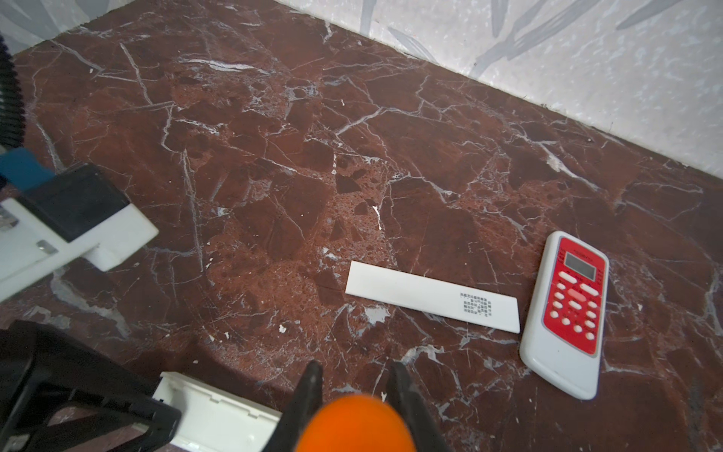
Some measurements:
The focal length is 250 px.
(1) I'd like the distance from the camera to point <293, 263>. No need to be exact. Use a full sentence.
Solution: In camera coordinates, point <293, 263> has a depth of 232mm.
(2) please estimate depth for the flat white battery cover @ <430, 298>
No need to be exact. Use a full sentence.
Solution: In this image, the depth of the flat white battery cover @ <430, 298> is roughly 222mm.
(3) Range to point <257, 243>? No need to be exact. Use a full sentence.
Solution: In this image, the depth of point <257, 243> is roughly 237mm.
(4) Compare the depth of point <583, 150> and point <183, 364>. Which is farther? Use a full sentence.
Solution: Between point <583, 150> and point <183, 364>, the more distant from the lens is point <583, 150>.
